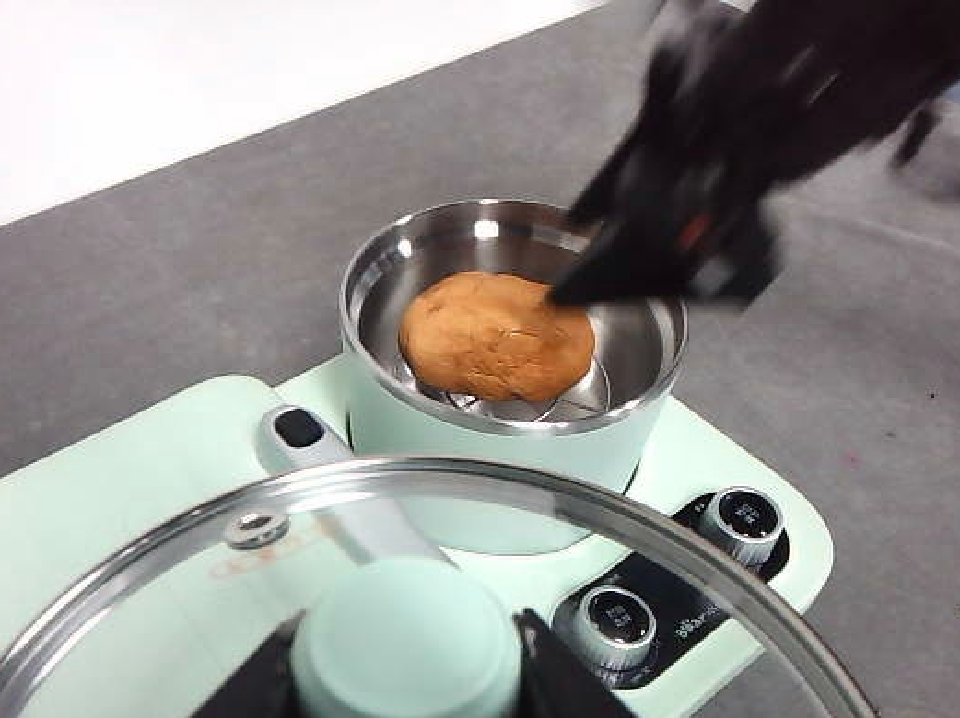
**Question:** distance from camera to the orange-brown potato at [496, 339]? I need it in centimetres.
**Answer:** The camera is 37.9 centimetres from the orange-brown potato at [496, 339].

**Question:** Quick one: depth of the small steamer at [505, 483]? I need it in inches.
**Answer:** Looks like 7.4 inches.

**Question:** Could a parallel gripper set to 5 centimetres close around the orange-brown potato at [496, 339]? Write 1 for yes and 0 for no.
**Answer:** 0

